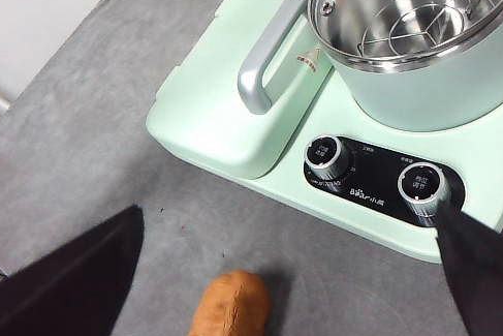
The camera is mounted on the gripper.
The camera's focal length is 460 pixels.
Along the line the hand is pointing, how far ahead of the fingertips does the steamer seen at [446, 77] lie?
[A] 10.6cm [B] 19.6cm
B
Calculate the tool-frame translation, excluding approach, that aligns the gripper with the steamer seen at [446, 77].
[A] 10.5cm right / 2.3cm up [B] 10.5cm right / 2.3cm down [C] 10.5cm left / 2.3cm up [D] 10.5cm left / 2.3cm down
B
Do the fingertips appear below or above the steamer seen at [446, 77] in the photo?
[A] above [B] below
B
